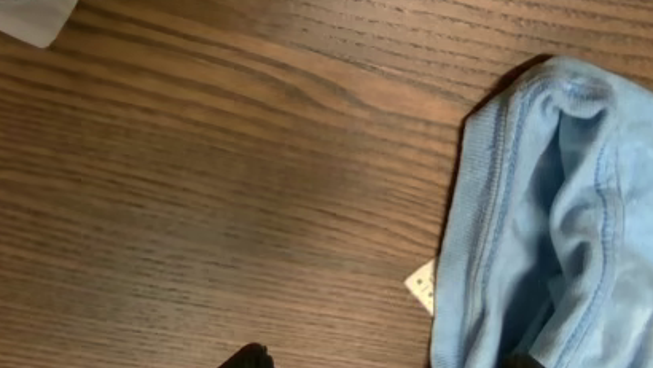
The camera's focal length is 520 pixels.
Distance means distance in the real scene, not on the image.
- What is the Euclidean distance between the spot at (206, 220) and the spot at (328, 305)? Reply in plain English.
- That's roughly 6.0 centimetres.
- what is distance between the spot at (125, 117) and the spot at (7, 96)
Reply in plain English.
- That's roughly 3.6 centimetres.
- Tell me how far into the scene the spot at (449, 238) sits, measured from the camera. Reply in plain English.
- Depth: 20.5 centimetres.
- Taking depth into account, what's the distance between the spot at (449, 238) and the spot at (652, 75)? Reply in plain English.
- Around 10.2 centimetres.
